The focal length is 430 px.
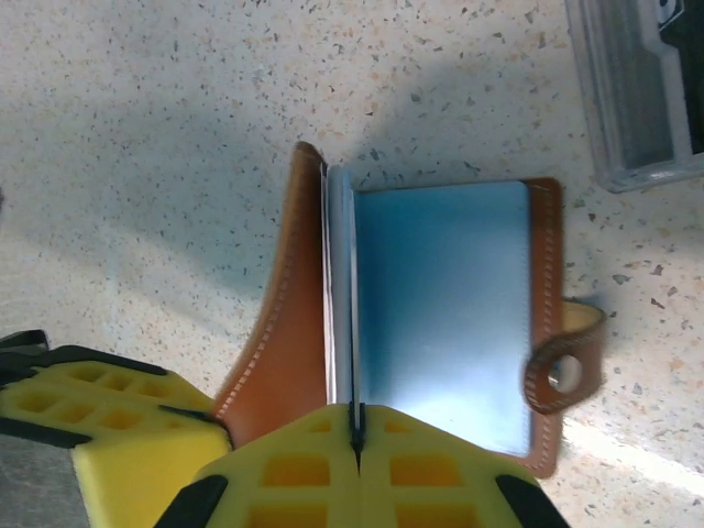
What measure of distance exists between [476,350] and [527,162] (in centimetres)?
6.5

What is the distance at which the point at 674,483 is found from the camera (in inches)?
5.31

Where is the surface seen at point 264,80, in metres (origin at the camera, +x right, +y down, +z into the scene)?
(-0.041, -0.086, 0.198)

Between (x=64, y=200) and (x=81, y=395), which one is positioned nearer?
(x=81, y=395)

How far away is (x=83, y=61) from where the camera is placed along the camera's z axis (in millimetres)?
278

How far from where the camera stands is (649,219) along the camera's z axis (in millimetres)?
126

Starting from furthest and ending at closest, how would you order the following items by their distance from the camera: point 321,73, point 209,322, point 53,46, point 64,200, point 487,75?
point 64,200, point 53,46, point 209,322, point 321,73, point 487,75

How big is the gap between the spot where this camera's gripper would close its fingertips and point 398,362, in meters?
0.064

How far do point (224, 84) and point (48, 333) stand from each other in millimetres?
314

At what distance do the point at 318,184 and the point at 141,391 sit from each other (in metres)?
0.090

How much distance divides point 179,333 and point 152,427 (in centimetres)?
16.1

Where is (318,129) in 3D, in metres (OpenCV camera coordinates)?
(-0.015, -0.060, 0.186)

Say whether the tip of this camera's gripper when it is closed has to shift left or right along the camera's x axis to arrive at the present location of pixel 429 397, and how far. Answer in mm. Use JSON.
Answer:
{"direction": "right", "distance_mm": 26}

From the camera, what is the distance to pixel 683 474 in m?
0.133

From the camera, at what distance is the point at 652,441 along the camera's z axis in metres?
0.136

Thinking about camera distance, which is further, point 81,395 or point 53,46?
point 53,46

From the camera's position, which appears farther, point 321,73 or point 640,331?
point 321,73

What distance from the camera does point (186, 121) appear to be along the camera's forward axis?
0.761 feet

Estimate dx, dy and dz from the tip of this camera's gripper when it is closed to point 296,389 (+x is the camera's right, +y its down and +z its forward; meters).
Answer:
(-0.018, 0.000, 0.030)

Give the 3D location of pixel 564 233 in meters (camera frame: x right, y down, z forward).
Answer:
(0.069, -0.011, 0.139)

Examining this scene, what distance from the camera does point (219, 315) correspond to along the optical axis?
246mm

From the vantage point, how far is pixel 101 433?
0.366ft

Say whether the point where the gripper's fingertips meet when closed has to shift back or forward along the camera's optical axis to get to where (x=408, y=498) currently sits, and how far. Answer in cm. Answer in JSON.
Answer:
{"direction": "back", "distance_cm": 3.6}

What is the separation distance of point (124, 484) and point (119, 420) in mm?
19

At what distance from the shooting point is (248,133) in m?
0.208

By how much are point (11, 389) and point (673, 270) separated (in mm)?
194

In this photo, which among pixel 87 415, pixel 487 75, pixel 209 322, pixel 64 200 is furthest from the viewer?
pixel 64 200
